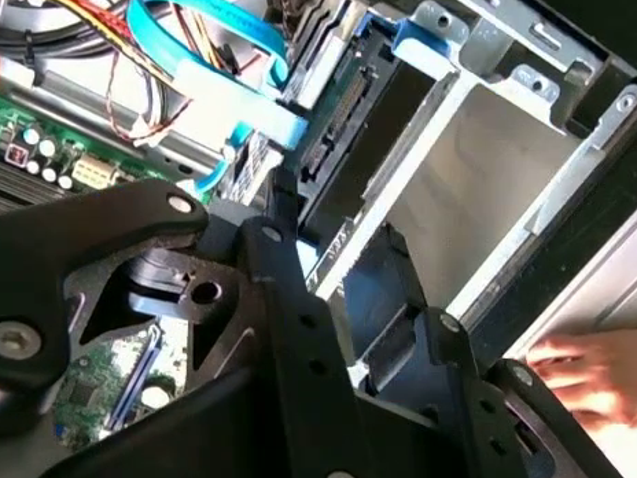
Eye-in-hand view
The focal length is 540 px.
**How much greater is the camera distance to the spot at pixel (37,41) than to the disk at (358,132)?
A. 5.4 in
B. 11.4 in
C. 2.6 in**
C.

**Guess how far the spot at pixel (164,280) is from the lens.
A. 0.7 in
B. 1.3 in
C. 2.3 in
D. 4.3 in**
D.

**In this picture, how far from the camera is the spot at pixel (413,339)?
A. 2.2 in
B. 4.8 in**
B.

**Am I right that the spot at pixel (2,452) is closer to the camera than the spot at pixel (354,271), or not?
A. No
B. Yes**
B.

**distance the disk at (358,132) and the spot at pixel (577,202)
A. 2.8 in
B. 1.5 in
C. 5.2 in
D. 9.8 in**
A.

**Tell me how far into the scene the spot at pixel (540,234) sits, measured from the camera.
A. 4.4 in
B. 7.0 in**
B.

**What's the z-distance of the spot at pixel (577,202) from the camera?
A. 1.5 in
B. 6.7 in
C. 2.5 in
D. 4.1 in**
B.

